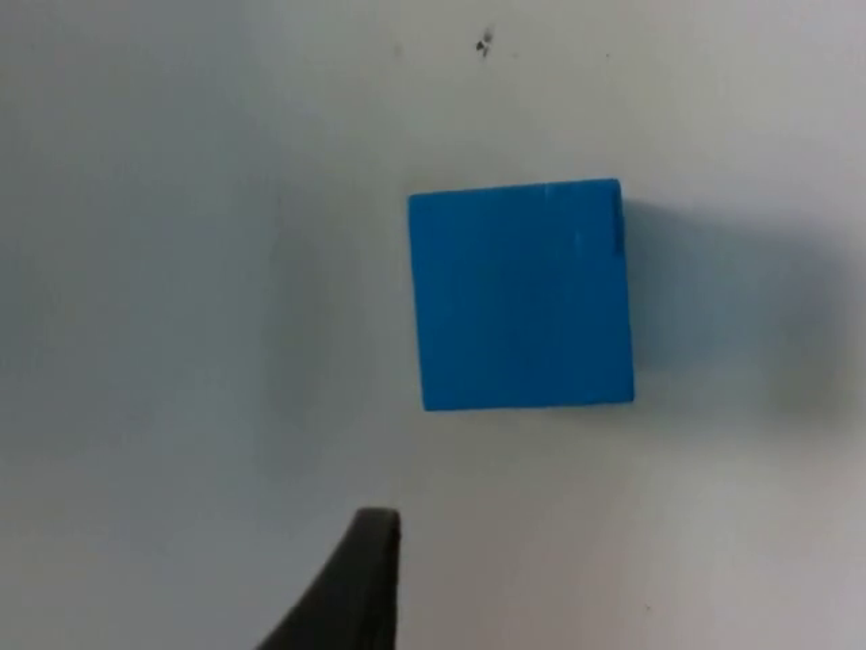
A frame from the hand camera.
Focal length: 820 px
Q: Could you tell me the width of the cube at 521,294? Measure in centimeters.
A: 4.9
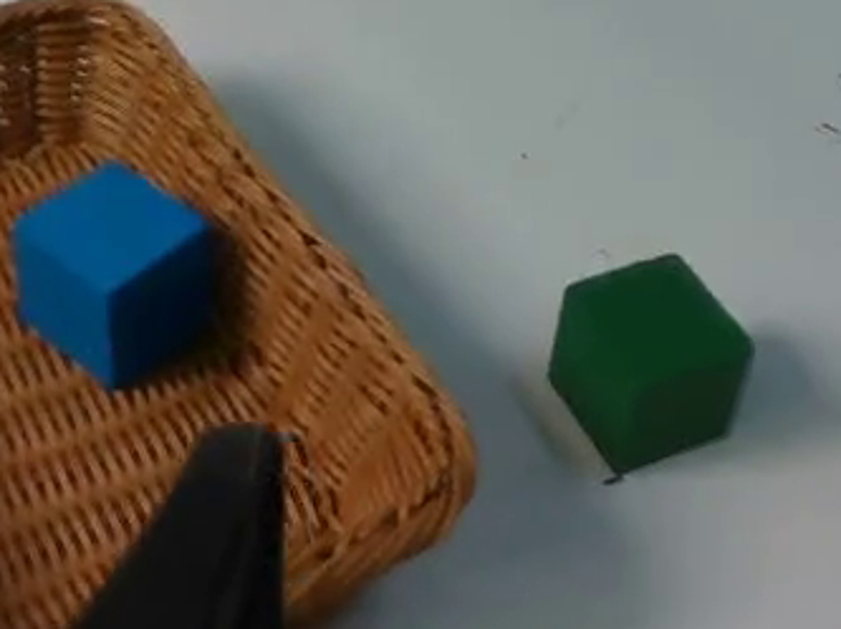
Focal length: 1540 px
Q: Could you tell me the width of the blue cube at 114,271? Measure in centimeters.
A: 8.0
